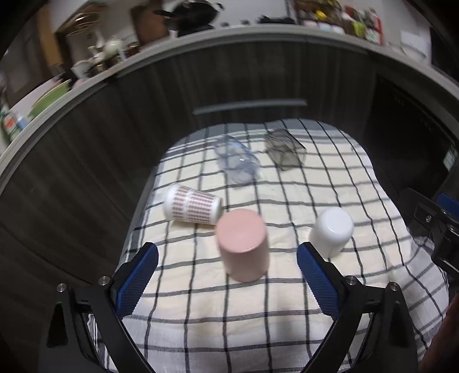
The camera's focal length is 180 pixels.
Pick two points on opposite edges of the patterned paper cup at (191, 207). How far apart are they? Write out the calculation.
Actual size ≈ 5.9 cm
Edge pixels: (190, 222), (194, 189)
Apparent size = √((194 − 190)² + (222 − 189)²) = 33 px
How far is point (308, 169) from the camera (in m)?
0.374
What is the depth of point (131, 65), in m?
0.593
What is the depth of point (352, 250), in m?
0.238
